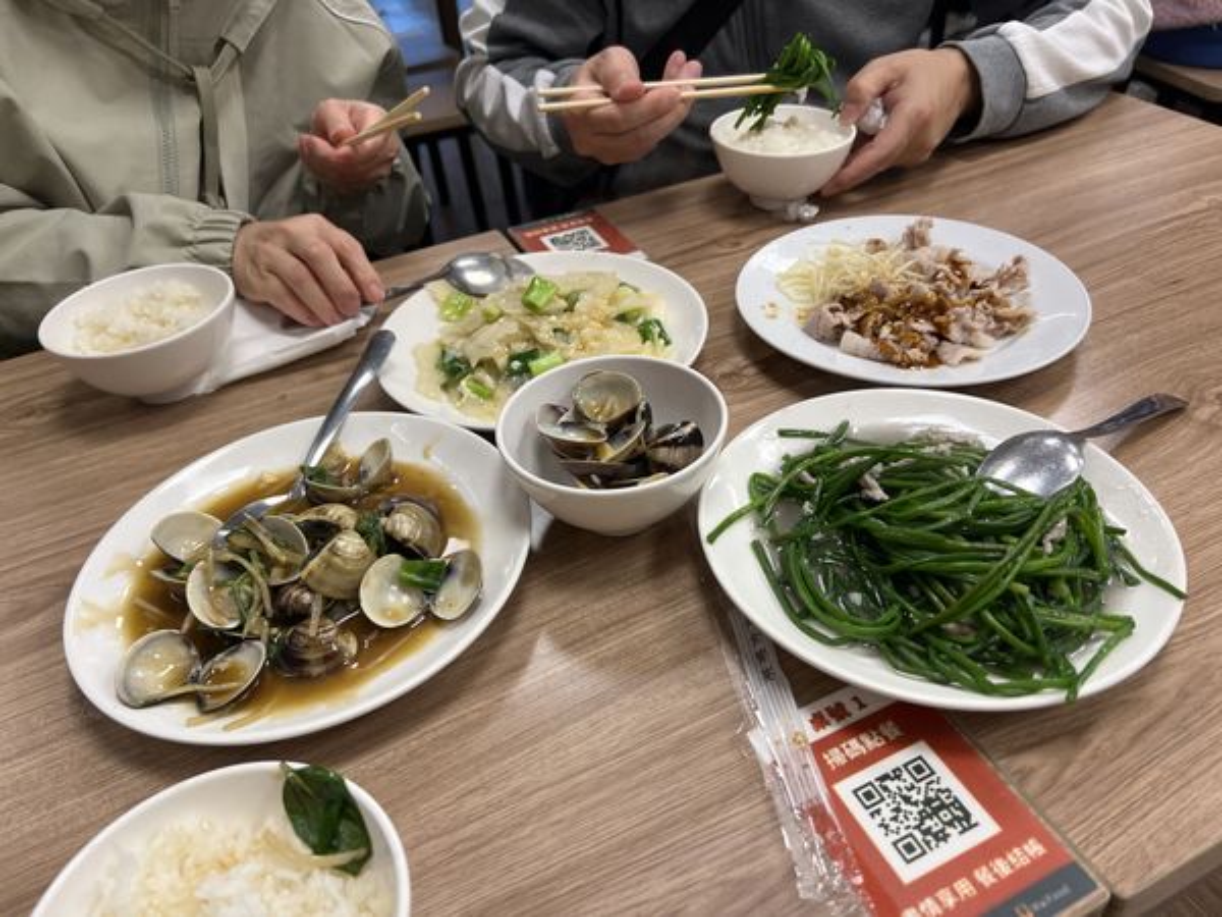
**Question:** Quick one: depth of the pair of chopsticks at (687, 90)?
1: 166.1 cm
2: 78.8 cm
**Answer:** 2

**Question:** At what distance from the camera does the wooden chopstick at (683, 94) appear?
1: 214.0 cm
2: 78.4 cm
3: 129.5 cm
**Answer:** 2

**Question:** Which is more close to camera, the spot at (1023, 616) or the spot at (1202, 294)?
1: the spot at (1202, 294)
2: the spot at (1023, 616)
**Answer:** 2

**Question:** What is the distance between the pair of chopsticks at (687, 90) and the wooden chopstick at (683, 94), measured point to point?
**Answer:** 0.7 cm

**Question:** From the spot at (41, 516), how far is the spot at (1023, 616)?
1: 100.6 cm
2: 53.3 cm
**Answer:** 2

**Question:** Could you estimate how far the spot at (970, 306) is from the camera?
1: 65.0 cm
2: 43.8 cm
**Answer:** 1

**Question:** What's the depth to the spot at (41, 516)?
1: 58.5 cm
2: 32.4 cm
**Answer:** 1

**Question:** Say how far the spot at (970, 306) is from the spot at (1202, 294).
1: 10.7 cm
2: 16.1 cm
3: 24.2 cm
4: 7.1 cm
**Answer:** 2

